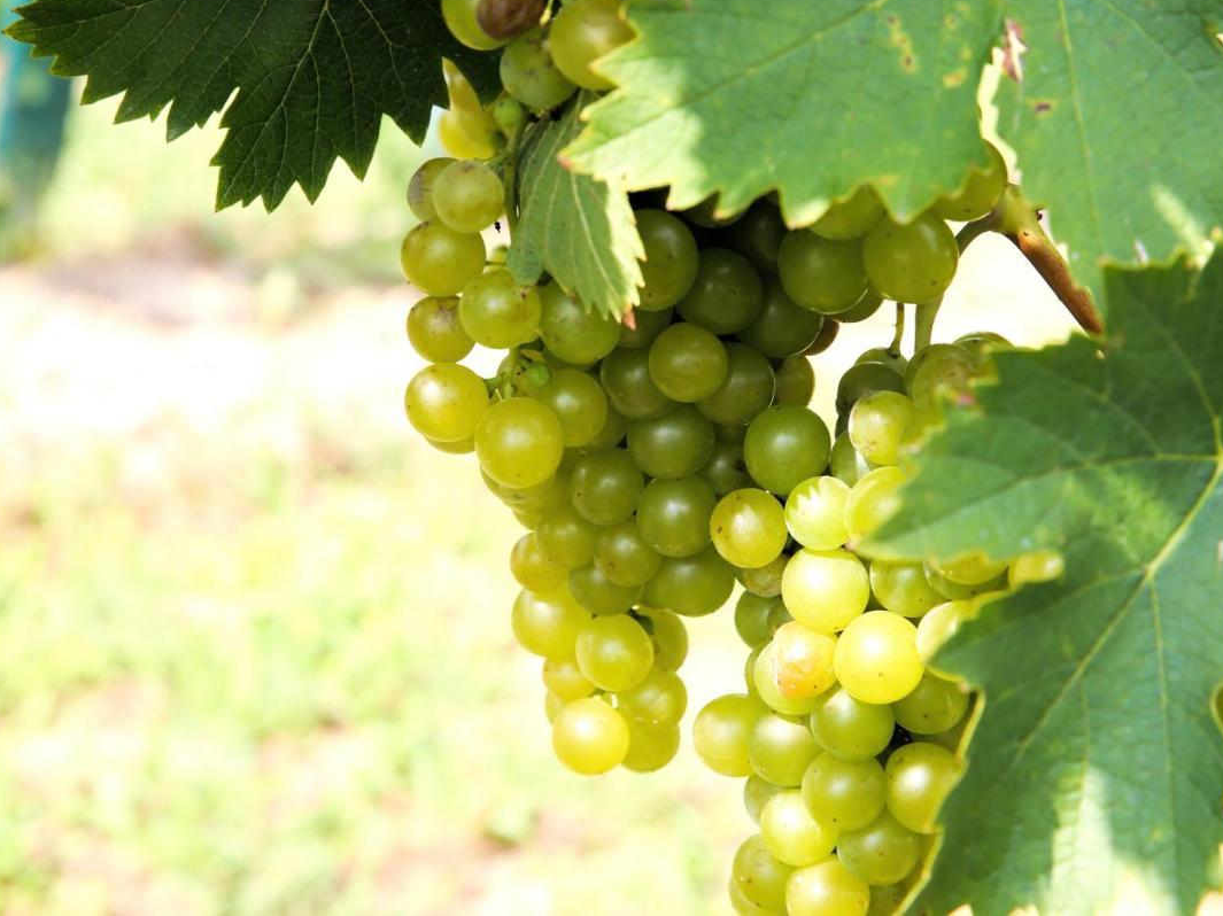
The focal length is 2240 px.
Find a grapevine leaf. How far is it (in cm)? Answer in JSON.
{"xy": [573, 224], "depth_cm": 35.8}
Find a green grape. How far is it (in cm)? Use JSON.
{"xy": [665, 259], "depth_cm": 37.5}
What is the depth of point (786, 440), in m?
0.397
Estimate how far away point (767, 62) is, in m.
0.334
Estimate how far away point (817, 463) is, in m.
0.398
